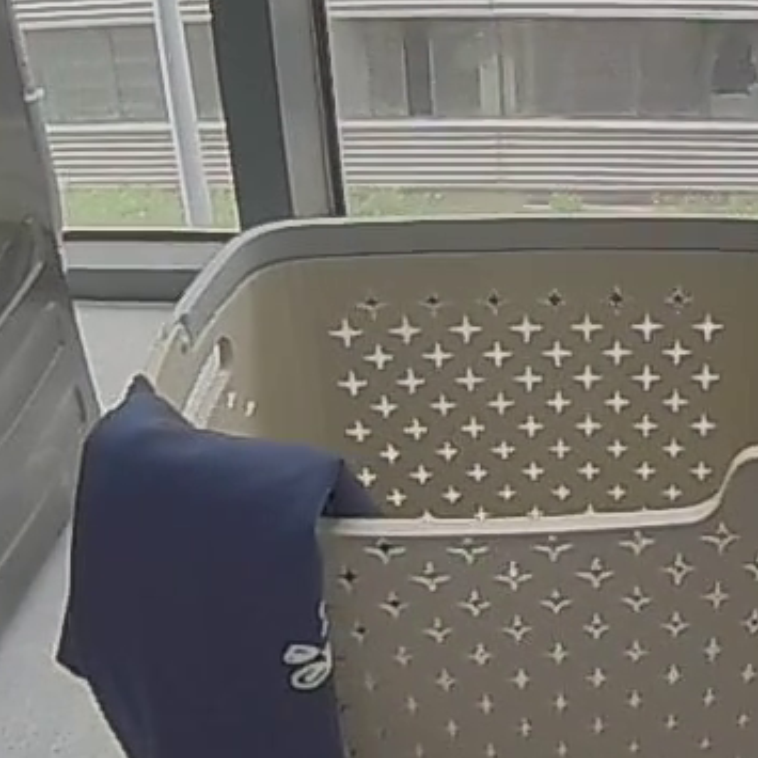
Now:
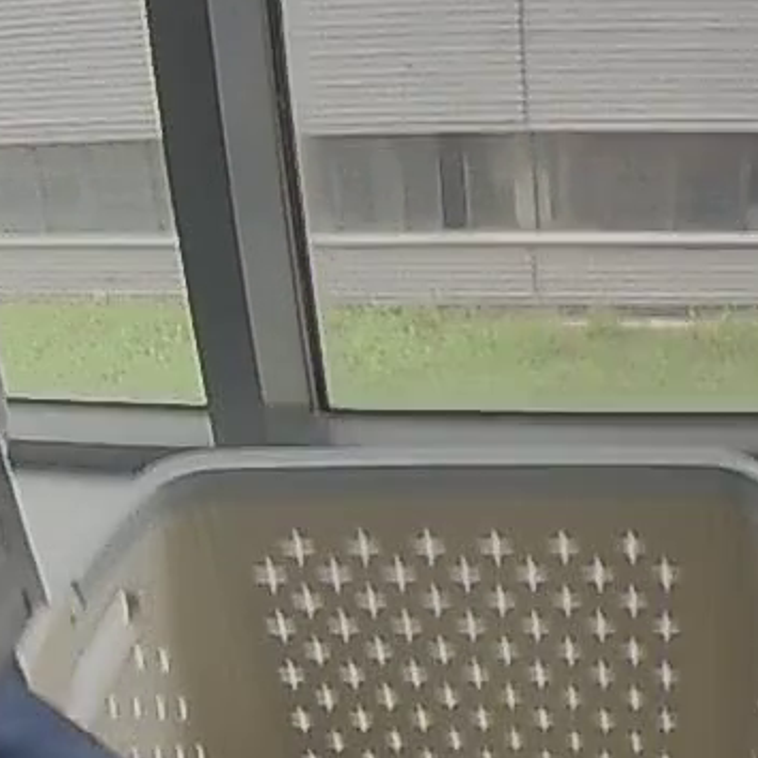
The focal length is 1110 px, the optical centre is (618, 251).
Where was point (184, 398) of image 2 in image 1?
[217, 229]
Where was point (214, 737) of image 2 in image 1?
hidden
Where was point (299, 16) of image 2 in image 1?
out of view
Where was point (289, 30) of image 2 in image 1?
out of view
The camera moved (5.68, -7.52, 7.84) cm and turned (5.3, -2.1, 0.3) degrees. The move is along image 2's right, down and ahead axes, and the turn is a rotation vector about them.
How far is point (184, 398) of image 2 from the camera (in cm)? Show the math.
In image 1: (217, 229)
Lens distortion: too large to triangulate
Depth: about 129.2 cm
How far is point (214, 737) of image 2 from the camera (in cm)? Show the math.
In image 1: hidden, so can't triangulate
Depth: about 64.9 cm
